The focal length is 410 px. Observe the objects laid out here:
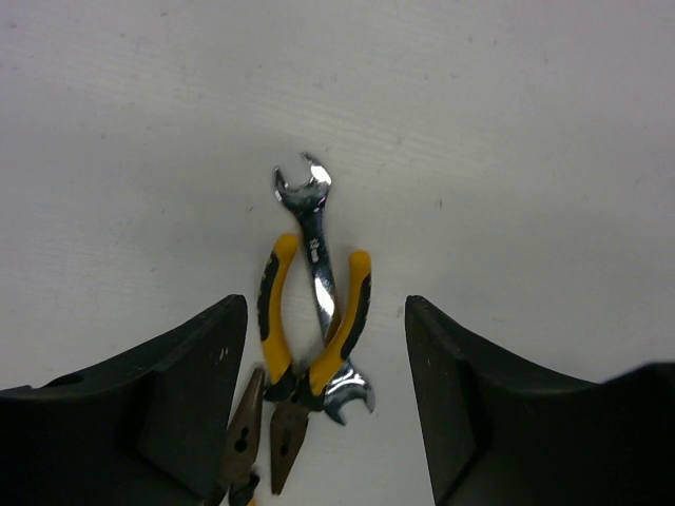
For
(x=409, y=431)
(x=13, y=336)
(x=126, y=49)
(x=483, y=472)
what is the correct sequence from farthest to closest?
(x=409, y=431) > (x=13, y=336) > (x=126, y=49) > (x=483, y=472)

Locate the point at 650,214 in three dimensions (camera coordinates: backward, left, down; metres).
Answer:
(-0.245, -0.187, -0.027)

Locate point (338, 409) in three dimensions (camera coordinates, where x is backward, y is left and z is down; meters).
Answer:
(-0.242, 0.001, 0.089)

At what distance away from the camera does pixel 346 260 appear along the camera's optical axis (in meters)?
0.224

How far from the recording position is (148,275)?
8.32 inches

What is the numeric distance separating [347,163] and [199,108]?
77 mm

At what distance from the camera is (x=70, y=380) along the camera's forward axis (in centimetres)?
7.6

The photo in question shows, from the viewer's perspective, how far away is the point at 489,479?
7.1cm

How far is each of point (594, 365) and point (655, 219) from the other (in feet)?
0.322

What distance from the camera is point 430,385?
0.352ft

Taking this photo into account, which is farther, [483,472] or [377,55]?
[377,55]

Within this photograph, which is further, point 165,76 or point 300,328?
point 300,328

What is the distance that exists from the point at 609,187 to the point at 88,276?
0.952 ft

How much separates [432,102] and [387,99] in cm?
2.4

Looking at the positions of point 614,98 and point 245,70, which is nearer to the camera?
point 245,70

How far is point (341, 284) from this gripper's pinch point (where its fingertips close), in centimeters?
7.7

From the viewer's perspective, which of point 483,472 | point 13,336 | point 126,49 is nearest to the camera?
point 483,472

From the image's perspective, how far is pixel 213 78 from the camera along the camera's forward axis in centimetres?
19.4

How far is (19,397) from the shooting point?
46 millimetres

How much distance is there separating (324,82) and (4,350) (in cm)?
21.3

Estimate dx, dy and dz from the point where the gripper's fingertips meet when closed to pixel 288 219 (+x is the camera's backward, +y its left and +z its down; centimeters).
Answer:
(-6.5, 2.1, -3.7)

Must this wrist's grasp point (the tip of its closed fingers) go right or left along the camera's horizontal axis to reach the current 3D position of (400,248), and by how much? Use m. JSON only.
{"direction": "right", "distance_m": 0.039}

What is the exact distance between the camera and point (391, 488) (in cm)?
26.5

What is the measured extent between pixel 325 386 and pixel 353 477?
76mm

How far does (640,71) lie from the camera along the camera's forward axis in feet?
0.733

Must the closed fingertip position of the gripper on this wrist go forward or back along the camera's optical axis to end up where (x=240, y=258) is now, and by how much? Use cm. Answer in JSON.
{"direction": "forward", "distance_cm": 6.6}

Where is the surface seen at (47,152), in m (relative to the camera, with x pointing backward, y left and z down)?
(-0.191, 0.137, -0.050)
